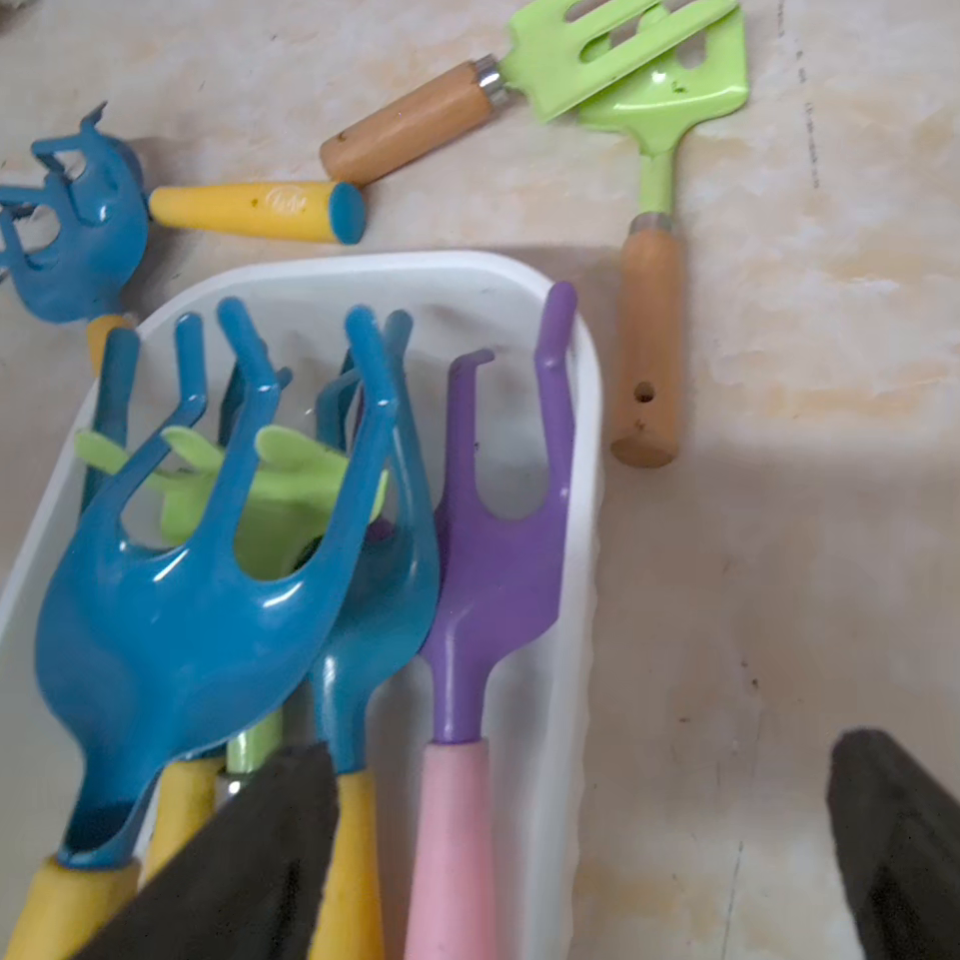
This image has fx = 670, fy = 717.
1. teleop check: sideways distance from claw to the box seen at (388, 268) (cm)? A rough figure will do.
Roughly 6 centimetres to the left for the box seen at (388, 268).
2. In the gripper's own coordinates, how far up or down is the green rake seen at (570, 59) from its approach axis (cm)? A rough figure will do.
The gripper's vertical error to the green rake seen at (570, 59), expressed in its own frame, is 8 centimetres up.
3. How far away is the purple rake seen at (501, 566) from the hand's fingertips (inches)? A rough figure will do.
4 inches.
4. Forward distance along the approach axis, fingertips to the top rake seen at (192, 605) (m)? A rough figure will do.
Around 0.05 metres forward.
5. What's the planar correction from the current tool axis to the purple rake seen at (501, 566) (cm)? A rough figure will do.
To center the purple rake seen at (501, 566) on the tool axis, the gripper moves 2 centimetres to the left and 3 centimetres down.
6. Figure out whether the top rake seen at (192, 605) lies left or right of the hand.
left
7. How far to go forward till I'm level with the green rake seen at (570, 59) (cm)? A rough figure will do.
About 26 centimetres, forward only.
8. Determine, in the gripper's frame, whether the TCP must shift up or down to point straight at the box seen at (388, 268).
For pointing at the box seen at (388, 268), the required vertical shift in gripper coordinates is up.
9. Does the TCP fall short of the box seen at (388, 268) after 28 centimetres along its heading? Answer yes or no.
No.
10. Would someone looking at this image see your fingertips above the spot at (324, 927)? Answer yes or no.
Yes.
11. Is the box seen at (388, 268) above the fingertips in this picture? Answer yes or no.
Yes.
